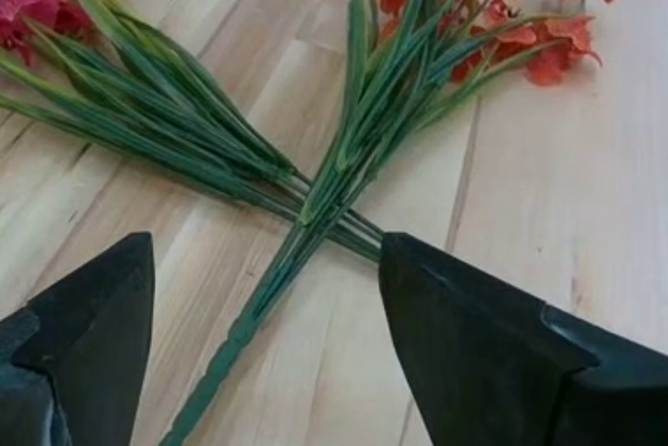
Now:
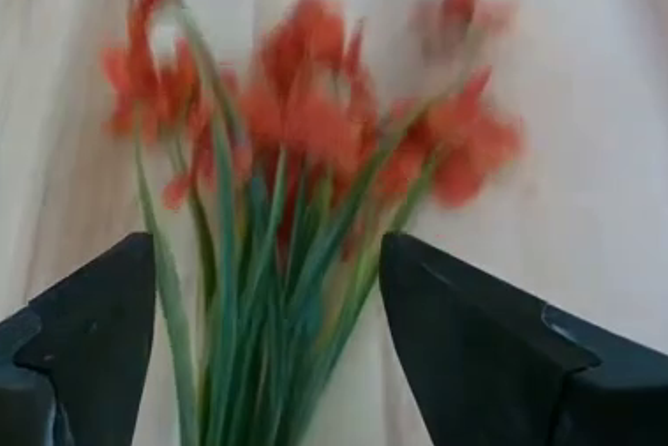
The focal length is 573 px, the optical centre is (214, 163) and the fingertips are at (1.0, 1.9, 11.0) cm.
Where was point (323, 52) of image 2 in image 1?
out of view
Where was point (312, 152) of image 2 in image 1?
out of view
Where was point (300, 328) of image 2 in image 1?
[434, 80]
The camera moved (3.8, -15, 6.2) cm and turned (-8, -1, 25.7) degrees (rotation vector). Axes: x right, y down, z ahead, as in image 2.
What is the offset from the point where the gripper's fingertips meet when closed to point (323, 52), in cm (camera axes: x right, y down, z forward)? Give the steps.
Match in image 1: out of view, so can't triangulate
Estimated depth ~ 17.3 cm
Right of the camera = (x - centre x) * depth / focal length = (323 - 214) * 17.3 / 573 = 3.3 cm
Down from the camera = (y - centre y) * depth / focal length = (52 - 163) * 17.3 / 573 = -3.4 cm
Offset = (right, down, depth) - fingertips = (3.3, -3.4, 17.3) - (1.0, 1.9, 11.0) = (2.3, -5.3, 6.3) cm
Between the fingers? no
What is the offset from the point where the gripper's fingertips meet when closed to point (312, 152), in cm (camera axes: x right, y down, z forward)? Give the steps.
Match in image 1: out of view, so can't triangulate
Estimated depth ~ 16.7 cm
Right of the camera = (x - centre x) * depth / focal length = (312 - 214) * 16.7 / 573 = 2.9 cm
Down from the camera = (y - centre y) * depth / focal length = (152 - 163) * 16.7 / 573 = -0.3 cm
Offset = (right, down, depth) - fingertips = (2.9, -0.3, 16.7) - (1.0, 1.9, 11.0) = (1.9, -2.2, 5.7) cm
Between the fingers? no
